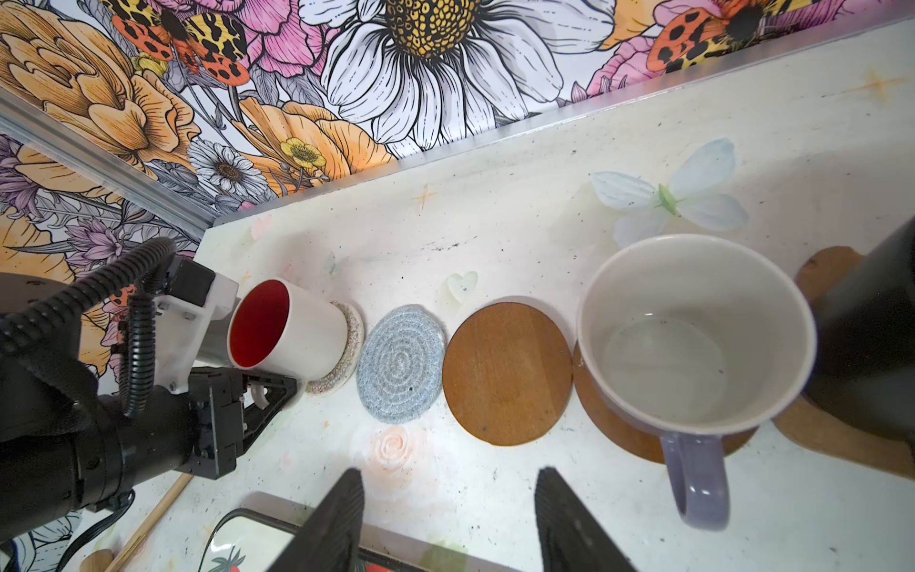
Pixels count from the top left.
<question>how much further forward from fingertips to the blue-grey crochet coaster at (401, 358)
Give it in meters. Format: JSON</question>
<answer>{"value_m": 0.199}</answer>
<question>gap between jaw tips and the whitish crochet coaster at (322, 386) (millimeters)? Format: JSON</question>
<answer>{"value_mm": 293}</answer>
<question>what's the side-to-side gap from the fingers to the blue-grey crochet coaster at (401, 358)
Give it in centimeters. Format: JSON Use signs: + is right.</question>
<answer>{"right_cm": -4.3}</answer>
